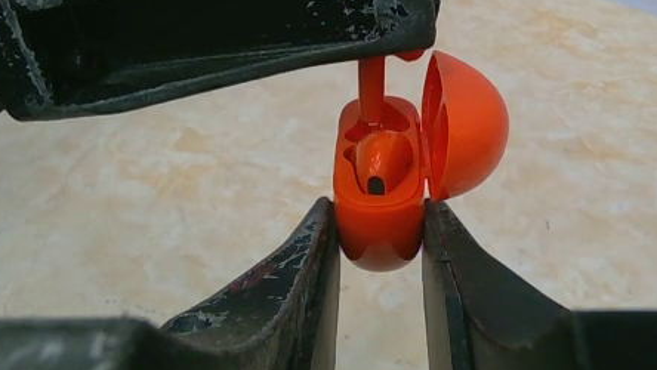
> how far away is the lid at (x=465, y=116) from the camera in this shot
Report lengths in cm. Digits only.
12.2
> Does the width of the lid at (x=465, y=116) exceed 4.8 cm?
no
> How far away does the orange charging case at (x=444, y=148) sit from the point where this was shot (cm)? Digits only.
11.9
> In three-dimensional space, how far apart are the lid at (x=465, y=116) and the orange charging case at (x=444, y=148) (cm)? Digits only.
0.8
